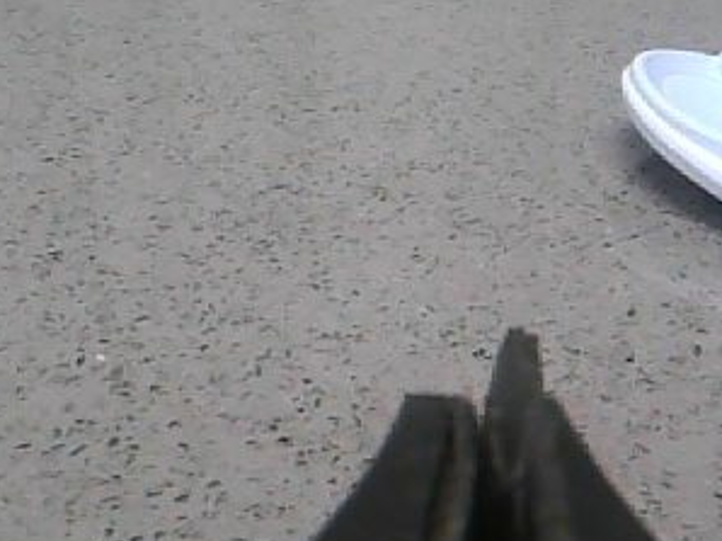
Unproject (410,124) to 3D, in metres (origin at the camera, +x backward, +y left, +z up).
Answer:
(-0.379, -0.016, 0.047)

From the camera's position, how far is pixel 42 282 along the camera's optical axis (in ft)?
0.974

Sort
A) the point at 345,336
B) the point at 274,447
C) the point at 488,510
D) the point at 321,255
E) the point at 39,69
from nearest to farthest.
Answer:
the point at 488,510, the point at 274,447, the point at 345,336, the point at 321,255, the point at 39,69

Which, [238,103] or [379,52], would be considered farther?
[379,52]

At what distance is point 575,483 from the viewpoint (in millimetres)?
93

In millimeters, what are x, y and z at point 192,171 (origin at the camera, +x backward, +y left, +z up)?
(-350, 48, 29)

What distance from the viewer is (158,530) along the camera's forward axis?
0.221 metres

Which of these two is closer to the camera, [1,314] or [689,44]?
[1,314]

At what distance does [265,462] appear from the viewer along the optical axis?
23.6 centimetres

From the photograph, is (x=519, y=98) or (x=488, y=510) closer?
(x=488, y=510)

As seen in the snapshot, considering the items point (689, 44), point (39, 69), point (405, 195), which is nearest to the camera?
point (405, 195)

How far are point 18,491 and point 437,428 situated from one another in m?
0.146

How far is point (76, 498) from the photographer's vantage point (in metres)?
0.229

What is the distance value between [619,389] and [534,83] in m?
0.182

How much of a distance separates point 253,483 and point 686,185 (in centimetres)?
17.3

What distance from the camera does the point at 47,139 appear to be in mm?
368

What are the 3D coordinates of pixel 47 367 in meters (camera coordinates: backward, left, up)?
(-0.266, 0.066, -0.020)

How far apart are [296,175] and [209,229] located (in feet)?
0.125

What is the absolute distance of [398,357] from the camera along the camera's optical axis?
0.266 m

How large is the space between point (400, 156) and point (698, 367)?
0.422 ft

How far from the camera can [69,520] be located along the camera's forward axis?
224 millimetres

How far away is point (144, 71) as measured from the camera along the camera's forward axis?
16.49 inches

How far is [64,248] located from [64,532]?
4.18 inches
